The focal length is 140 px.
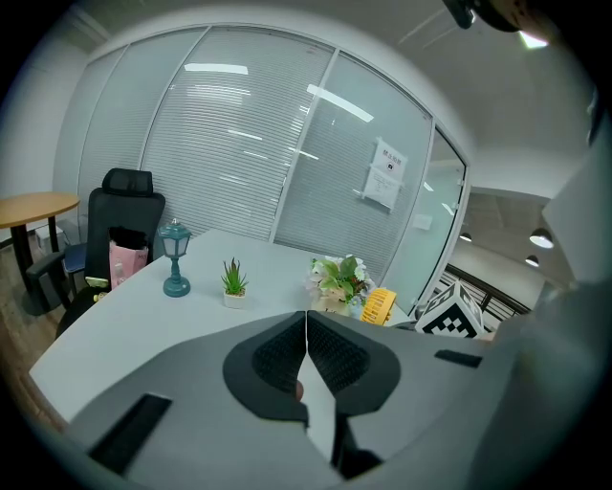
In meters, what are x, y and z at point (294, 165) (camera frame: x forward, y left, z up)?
(0.842, 0.071, 0.491)

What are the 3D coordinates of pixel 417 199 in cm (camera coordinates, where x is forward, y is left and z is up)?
(110.4, -102.9, 40.1)

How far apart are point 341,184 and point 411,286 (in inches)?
62.03

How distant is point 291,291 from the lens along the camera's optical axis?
49.2cm

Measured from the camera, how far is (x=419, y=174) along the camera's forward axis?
3.451ft

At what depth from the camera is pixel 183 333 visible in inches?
8.25

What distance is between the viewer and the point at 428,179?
1.151m

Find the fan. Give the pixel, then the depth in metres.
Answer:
(380,306), 0.191 metres

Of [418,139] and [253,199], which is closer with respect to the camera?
[253,199]

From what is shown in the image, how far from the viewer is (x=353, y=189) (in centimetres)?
98.5

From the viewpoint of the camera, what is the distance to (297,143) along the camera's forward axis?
808mm

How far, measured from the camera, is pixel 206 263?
47.0cm

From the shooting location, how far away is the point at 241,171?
2.632ft

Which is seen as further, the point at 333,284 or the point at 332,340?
the point at 333,284

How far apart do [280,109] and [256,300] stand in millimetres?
1074

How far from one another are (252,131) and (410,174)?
128.8cm

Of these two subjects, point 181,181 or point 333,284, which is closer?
point 333,284

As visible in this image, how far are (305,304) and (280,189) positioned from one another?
0.717 metres
